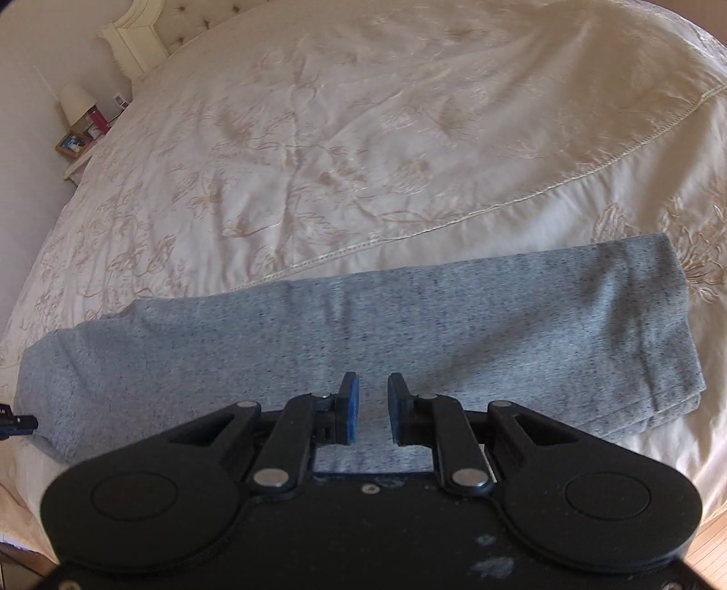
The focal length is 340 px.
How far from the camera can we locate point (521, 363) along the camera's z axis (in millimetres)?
220

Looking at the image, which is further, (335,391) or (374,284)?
(374,284)

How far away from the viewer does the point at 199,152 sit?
51.5 cm

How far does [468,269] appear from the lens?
0.869 feet

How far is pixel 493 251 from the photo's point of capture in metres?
0.267

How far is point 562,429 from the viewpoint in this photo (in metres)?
0.069

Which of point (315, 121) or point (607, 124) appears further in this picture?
point (315, 121)

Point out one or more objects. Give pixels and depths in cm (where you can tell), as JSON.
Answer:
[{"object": "headboard", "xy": [145, 32]}, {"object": "cream bedspread", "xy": [363, 135], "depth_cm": 40.7}, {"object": "small lamp", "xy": [77, 102]}, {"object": "grey pants", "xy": [345, 336], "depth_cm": 26.6}]

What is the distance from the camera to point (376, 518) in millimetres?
47

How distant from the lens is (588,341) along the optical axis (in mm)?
211

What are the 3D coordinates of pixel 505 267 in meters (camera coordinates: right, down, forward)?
(0.107, -0.024, 0.258)

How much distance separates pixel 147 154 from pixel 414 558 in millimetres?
877

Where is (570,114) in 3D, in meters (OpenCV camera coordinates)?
(0.242, -0.226, 0.320)

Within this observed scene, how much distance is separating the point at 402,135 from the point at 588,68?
0.968 ft

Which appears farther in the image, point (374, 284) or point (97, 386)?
point (97, 386)

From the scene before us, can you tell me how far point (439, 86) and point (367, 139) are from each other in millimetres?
157

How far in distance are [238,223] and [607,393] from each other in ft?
1.336

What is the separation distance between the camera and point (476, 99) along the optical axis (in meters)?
0.388
